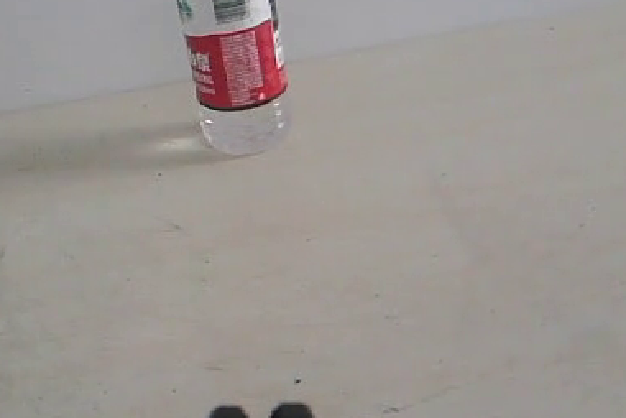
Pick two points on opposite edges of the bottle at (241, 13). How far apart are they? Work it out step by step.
Physical span ≈ 6.3 cm
Edges: (180, 22), (276, 9)
Span in pixels = √((276 - 180)² + (22 - 9)²) = 97 px
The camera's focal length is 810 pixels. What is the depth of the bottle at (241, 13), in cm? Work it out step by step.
Distance from the camera = focal length · physical span / span in pixels = 810 · 6.3 / 97 = 52.6 cm
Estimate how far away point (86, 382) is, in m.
0.400
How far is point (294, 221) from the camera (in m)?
0.488
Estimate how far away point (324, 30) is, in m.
0.669
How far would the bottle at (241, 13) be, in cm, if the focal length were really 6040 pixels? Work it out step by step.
Distance from the camera = focal length · physical span / span in pixels = 6040 · 6.3 / 97 = 392.3 cm
